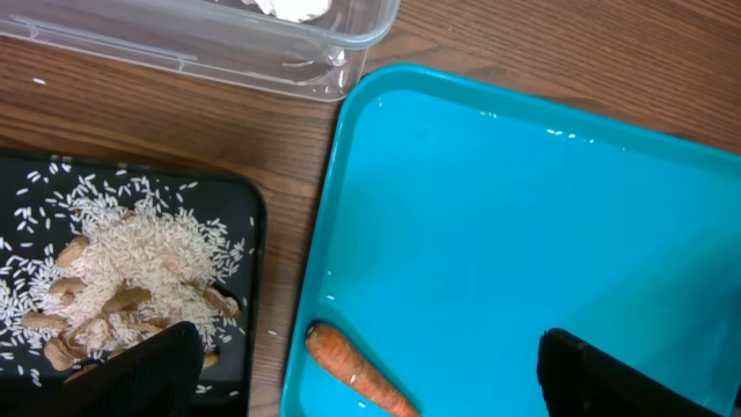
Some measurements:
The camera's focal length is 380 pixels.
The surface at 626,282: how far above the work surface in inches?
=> approx. 0.0 inches
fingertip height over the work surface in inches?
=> approx. 7.4 inches
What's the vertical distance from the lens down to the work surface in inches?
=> approx. 10.9 inches
